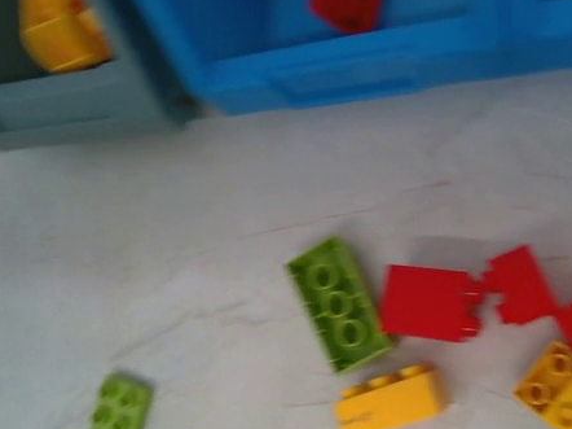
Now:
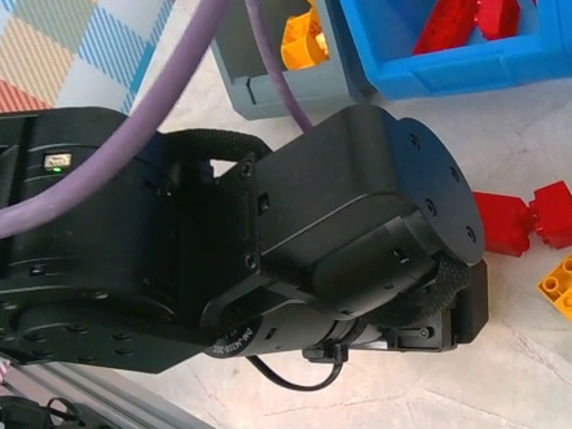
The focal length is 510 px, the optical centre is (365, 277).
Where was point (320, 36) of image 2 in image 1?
[89, 13]
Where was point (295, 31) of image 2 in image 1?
[44, 4]
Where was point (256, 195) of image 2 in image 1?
moved
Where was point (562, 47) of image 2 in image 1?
[502, 41]
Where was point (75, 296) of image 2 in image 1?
moved
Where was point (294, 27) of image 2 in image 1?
out of view
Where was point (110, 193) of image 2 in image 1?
out of view
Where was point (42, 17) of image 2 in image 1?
out of view
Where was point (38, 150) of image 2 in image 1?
out of view
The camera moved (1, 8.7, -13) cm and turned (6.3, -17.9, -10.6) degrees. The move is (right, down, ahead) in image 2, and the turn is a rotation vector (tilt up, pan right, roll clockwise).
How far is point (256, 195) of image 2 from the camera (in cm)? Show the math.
Same point in image 1: it moved, so can't triangulate
Estimated depth ≈ 17.3 cm
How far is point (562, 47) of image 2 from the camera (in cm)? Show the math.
Same point in image 1: (502, 41)
Lens distortion: small
With the camera's turn undone = (502, 41) rotated by (-6.3, 17.9, 10.6) degrees = (727, 122)
Shift in x = 727 - 562 = 165 px
Pixels from centre = 727 - 365 = 362 px
Depth = (focal length × move right - pixels from centre × move ahead) / shift = (510 × 1 - 362 × (-13)) / 165 = (510 - (-4706)) / 165 = 5216 / 165 = 31.6 cm
